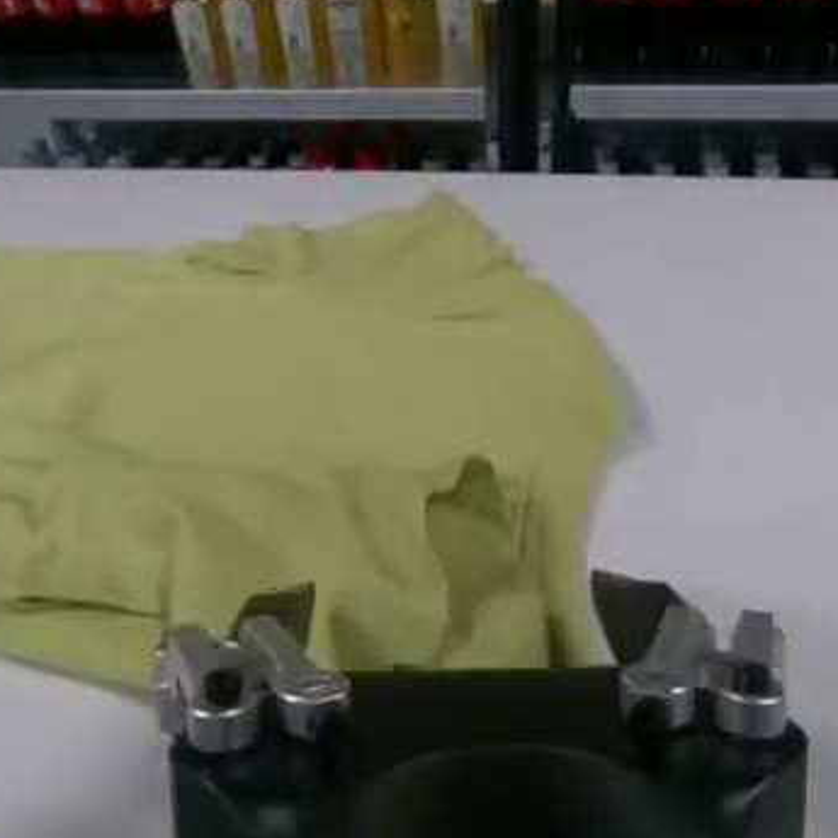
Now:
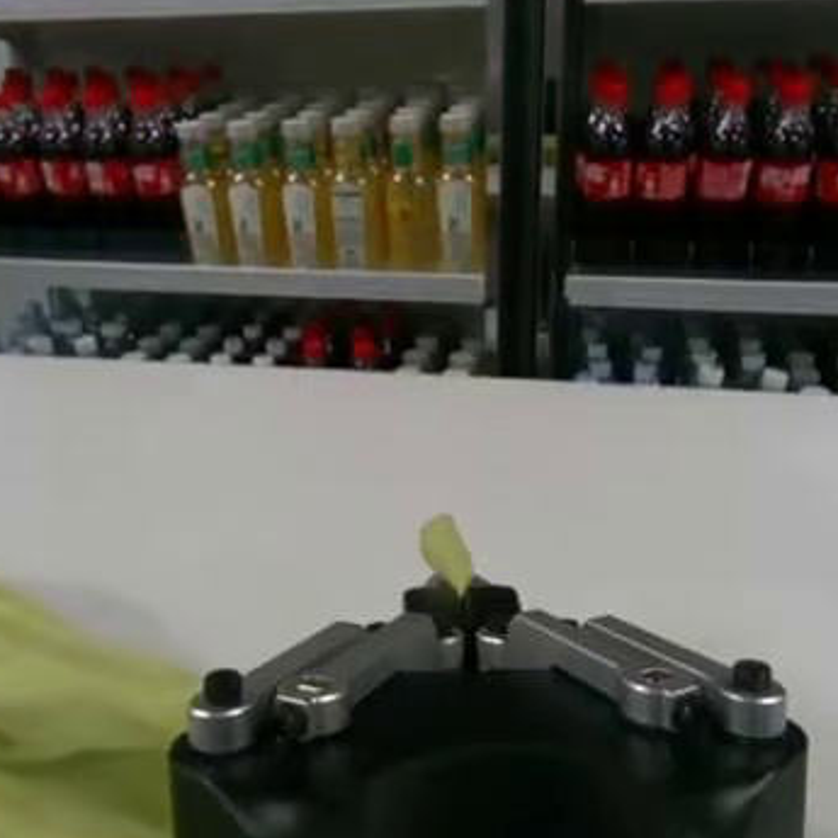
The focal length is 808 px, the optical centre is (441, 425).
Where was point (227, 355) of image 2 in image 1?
hidden
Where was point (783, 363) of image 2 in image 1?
[801, 175]
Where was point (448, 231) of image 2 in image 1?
[449, 42]
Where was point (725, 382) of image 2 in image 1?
hidden
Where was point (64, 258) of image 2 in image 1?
[60, 87]
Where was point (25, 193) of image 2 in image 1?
[13, 15]
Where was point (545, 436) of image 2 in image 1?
[520, 225]
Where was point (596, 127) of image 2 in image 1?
out of view
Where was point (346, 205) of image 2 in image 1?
[342, 16]
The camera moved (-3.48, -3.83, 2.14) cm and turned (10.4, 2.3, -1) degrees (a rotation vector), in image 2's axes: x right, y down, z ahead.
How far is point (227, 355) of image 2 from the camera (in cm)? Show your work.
In image 1: hidden, so can't triangulate
Depth by eye ≈ 122.4 cm
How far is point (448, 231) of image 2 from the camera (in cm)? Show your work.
In image 1: (449, 42)
Lens distortion: small
Corrected for the turn = (449, 42) rotated by (-10.4, -2.3, 1) degrees = (422, 209)
Parallax in x = 422 − 448 = -26 px
Pixels from centre = 422 − 441 = -19 px
Depth = (focal length × move right − pixels from centre × move ahead) / parallax = (808 × (-3.48) − (-19) × 2.14) / (-26) = (-2811.84 − (-40.66)) / (-26) = -2771.18 / (-26) = 106.6 cm
